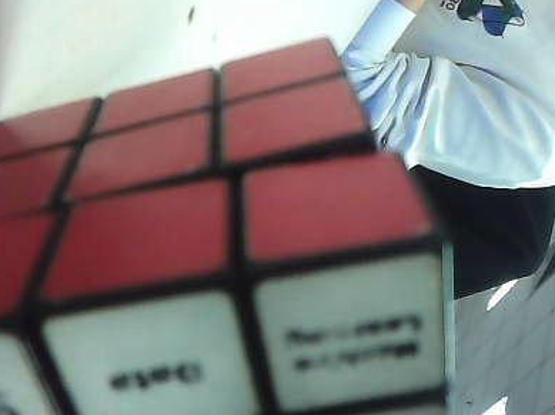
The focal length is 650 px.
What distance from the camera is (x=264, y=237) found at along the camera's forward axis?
62 millimetres

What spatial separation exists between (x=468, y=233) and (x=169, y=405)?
84.2 cm

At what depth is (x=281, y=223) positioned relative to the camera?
0.063 m

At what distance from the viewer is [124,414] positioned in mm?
65

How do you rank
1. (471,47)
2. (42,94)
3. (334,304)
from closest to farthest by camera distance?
(334,304)
(42,94)
(471,47)

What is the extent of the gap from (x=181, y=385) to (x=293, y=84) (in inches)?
1.74

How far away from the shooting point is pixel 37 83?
104mm

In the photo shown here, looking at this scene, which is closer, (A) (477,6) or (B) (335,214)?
(B) (335,214)

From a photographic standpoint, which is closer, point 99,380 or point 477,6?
point 99,380

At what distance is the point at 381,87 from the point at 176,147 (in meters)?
0.595

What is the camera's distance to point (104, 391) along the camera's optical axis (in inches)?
2.51

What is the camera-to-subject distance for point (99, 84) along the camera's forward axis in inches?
4.84

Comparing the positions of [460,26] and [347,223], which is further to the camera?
[460,26]

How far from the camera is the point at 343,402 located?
65 millimetres

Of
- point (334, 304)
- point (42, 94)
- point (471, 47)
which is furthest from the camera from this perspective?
point (471, 47)

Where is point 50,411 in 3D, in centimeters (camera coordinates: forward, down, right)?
(6.5, 2.0, -2.2)

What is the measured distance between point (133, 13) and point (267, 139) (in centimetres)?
5.9

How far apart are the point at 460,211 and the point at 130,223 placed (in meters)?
0.832

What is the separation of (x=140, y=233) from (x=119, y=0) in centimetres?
6.3

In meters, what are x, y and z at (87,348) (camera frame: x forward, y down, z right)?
(0.061, 0.013, -0.018)

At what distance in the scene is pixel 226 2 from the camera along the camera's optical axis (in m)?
0.166

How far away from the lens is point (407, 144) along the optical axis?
0.661 m

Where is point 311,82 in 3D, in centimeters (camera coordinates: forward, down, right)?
(8.8, -1.7, 0.5)
